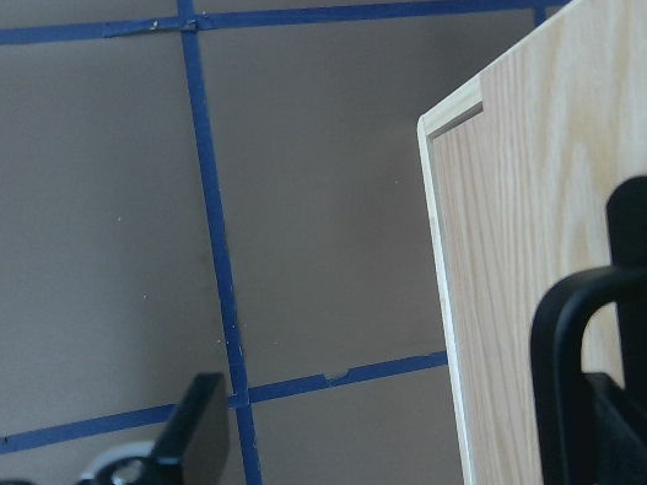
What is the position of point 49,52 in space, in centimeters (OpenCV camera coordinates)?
(-16.2, -11.3, 35.1)

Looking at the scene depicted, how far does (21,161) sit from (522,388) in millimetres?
310

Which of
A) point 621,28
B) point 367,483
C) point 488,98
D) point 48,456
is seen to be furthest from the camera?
point 367,483

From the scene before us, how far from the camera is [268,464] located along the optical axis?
369 millimetres

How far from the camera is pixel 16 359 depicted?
1.144 ft

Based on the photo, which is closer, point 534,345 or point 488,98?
point 534,345

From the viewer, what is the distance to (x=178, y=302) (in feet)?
1.186

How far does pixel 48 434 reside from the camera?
35.0cm

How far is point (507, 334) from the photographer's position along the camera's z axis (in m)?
0.293

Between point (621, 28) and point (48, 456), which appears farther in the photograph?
point (48, 456)

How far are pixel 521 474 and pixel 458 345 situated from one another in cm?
9.1

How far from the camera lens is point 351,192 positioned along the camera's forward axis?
376mm

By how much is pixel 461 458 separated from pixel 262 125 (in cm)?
25.9

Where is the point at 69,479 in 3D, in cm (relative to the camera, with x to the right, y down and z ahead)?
(-15.3, 14.3, 35.2)

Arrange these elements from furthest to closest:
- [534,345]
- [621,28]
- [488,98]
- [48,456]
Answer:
[48,456]
[488,98]
[621,28]
[534,345]

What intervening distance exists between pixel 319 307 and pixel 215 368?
7.6 cm

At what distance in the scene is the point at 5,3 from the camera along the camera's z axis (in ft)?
1.141

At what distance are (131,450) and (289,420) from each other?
9.7cm

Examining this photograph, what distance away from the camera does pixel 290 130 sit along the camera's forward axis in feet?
1.217

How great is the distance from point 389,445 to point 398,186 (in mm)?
173

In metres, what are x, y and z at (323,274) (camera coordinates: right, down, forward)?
(0.000, 0.021, 0.374)

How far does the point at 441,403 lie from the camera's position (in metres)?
0.385
